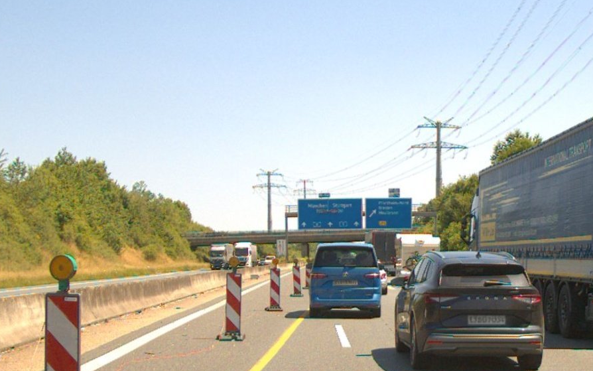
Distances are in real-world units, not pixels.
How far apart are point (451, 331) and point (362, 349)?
4.26 m

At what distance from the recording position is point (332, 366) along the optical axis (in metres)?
14.8

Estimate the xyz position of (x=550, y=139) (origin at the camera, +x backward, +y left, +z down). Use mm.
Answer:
(-22773, -5477, -960)

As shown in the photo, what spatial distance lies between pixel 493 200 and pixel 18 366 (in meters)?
17.1

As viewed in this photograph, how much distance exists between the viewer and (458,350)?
13.7 m

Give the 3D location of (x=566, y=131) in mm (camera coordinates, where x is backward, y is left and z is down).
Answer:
(-21412, -5482, -1070)

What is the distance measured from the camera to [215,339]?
19.9 m

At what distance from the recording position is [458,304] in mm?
13735

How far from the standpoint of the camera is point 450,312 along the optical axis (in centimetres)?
1377

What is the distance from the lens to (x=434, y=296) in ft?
45.5

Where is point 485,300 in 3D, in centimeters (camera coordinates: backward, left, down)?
(-1375, -245, 143)

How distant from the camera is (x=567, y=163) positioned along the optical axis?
21.3m

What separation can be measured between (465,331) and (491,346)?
386 millimetres

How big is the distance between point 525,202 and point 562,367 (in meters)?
10.7

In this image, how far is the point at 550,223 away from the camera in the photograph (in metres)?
22.5

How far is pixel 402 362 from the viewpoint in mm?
15444
